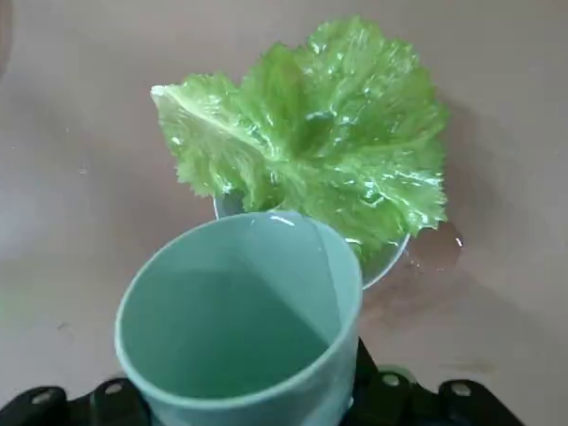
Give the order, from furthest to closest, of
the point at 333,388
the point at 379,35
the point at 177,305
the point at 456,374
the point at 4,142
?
the point at 4,142
the point at 456,374
the point at 379,35
the point at 177,305
the point at 333,388

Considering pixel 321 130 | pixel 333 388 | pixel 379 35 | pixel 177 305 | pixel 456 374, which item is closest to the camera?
pixel 333 388

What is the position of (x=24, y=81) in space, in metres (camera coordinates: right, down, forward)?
(-0.261, -0.133, 0.367)

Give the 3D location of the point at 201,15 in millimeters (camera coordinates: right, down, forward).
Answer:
(-60, -146, 266)

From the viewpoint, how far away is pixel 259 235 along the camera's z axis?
14.1 cm

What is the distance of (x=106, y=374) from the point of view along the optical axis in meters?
0.368

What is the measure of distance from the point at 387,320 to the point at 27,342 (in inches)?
16.52

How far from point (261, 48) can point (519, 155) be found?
0.174 m

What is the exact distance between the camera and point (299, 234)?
0.439ft

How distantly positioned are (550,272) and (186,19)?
0.956 ft

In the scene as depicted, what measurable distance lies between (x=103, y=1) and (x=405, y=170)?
300 mm

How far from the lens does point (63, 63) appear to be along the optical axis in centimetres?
33.8

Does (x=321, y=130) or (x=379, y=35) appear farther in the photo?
(x=321, y=130)

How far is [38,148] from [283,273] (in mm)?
348

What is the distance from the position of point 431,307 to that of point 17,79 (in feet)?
1.436

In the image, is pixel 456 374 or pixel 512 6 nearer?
pixel 512 6

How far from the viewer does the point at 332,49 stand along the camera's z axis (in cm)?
16.5

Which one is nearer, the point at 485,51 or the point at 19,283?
the point at 485,51

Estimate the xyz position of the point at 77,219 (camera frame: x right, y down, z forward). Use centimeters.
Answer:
(-20.3, 0.6, 35.7)

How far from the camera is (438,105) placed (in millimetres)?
157

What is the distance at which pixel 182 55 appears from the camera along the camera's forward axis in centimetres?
27.8

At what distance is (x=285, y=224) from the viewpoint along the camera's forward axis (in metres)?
0.135

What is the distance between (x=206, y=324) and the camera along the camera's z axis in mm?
144
